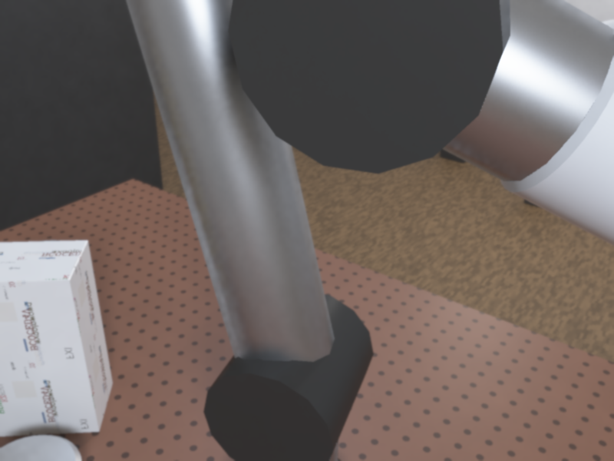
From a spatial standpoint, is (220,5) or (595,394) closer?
(220,5)

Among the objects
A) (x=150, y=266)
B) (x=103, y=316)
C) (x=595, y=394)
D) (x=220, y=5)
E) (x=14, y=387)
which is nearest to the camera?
(x=220, y=5)

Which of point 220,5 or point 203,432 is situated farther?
point 203,432

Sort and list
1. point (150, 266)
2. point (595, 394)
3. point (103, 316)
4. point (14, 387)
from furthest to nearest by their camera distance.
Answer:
point (150, 266) > point (103, 316) > point (595, 394) > point (14, 387)

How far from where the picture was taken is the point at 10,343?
1.712 feet

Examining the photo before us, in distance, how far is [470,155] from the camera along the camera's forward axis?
230 millimetres

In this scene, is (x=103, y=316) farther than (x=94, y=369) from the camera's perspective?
Yes

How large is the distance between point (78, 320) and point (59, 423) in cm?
11.9

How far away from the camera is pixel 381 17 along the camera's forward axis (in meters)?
0.184

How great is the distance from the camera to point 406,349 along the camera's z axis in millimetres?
692

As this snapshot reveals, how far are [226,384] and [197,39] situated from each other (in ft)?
0.662

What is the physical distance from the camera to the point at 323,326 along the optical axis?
1.263ft

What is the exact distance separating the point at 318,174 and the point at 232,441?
7.728ft

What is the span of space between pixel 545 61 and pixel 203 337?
569 millimetres

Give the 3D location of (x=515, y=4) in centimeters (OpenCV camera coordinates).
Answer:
(6.8, -7.4, 20.2)

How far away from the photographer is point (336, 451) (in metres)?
0.435

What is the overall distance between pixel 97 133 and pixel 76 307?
169.4cm

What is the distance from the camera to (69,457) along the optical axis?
50.8 centimetres

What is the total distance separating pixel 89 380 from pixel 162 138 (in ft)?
8.724

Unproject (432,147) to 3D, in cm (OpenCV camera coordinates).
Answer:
(4.0, -2.7, 19.6)

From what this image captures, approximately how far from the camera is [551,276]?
2.014 m

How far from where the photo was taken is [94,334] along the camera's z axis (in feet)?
1.872

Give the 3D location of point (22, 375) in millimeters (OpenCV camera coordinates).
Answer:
(-249, 127, 539)
